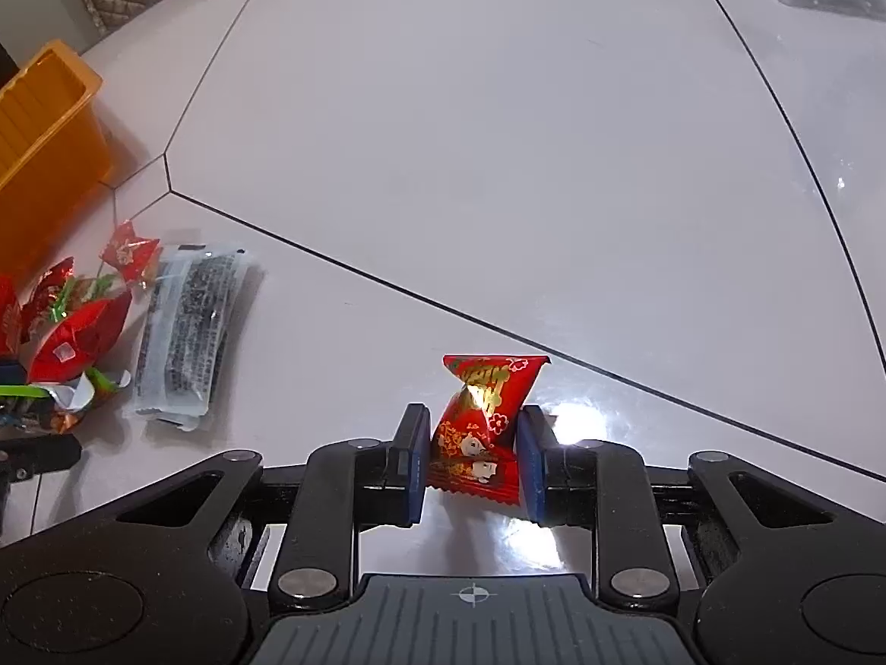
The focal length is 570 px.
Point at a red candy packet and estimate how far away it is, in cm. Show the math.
Position in the image: (476, 430)
Edge pixels: (467, 493), (496, 357)
Apparent span = √((496 − 467)² + (493 − 357)²) = 139 px
Actual span ≈ 3.6 cm
Depth = focal length × actual span ÷ apparent span = 570 × 3.6 ÷ 139 = 14.8 cm
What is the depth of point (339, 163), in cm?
29.1
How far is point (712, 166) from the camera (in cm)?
24.0
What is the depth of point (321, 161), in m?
0.29
